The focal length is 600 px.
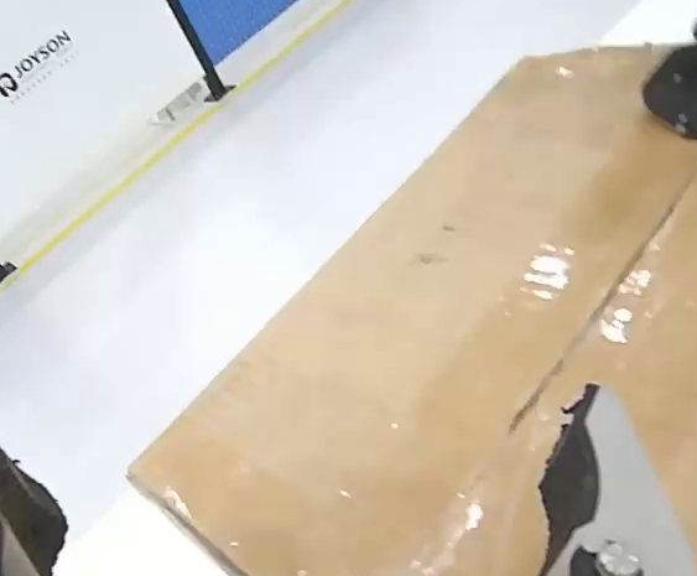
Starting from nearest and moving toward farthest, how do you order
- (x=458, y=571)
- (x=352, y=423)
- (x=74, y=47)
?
(x=458, y=571) → (x=352, y=423) → (x=74, y=47)

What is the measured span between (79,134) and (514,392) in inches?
116.70

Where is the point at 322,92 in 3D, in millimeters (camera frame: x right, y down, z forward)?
(-118, -845, 2702)

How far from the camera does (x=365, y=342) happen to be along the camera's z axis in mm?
254

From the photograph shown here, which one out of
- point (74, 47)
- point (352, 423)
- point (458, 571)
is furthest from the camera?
point (74, 47)

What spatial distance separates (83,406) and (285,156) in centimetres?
123.5

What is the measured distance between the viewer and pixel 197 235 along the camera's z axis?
7.023ft

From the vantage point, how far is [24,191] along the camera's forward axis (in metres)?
2.628

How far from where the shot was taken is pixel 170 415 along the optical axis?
147.5 cm

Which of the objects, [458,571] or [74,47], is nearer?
[458,571]

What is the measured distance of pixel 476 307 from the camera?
0.251 metres

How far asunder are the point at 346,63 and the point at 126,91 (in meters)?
1.051

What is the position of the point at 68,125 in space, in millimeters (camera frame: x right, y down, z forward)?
(-1291, -758, 2708)

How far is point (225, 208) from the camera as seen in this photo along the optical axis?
2.220 meters

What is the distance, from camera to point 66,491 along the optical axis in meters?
1.394

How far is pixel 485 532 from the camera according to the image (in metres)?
0.173

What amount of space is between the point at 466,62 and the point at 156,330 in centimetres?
151.2

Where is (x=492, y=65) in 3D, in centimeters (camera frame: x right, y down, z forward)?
(50.3, -78.4, 227.8)

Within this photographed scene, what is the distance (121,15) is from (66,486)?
7.449 ft

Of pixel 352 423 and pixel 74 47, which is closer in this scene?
pixel 352 423

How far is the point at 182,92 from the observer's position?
3.081 meters

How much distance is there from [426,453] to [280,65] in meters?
3.246
